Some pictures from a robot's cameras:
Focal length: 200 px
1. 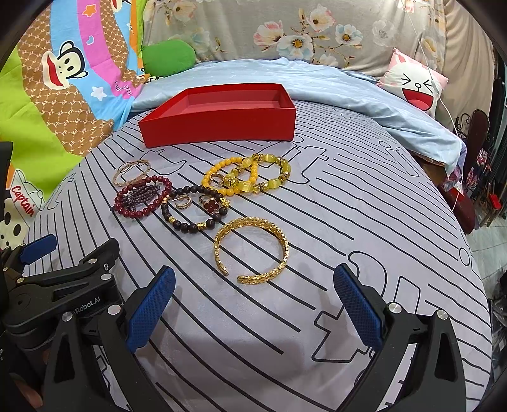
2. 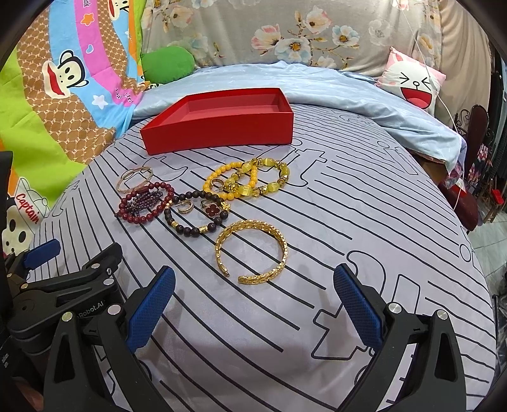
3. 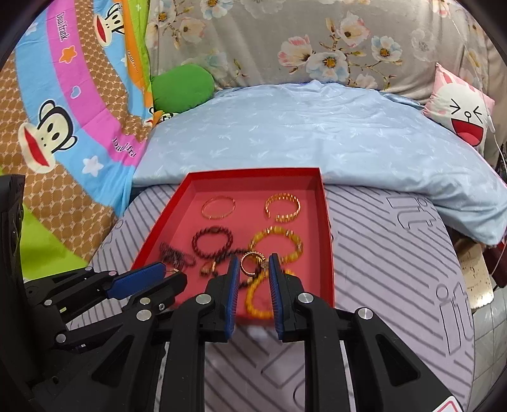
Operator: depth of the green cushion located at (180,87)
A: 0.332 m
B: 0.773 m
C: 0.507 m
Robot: B
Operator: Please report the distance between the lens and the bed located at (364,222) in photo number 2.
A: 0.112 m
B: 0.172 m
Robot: B
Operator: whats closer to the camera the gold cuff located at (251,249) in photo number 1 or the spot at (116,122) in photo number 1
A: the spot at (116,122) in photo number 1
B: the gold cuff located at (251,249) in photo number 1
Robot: B
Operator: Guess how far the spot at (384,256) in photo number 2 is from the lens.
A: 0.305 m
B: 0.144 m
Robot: B
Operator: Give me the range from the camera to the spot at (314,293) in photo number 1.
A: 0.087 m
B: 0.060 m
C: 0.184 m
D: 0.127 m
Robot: D
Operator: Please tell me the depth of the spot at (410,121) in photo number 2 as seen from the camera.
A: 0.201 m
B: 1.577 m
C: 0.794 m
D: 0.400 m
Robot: D
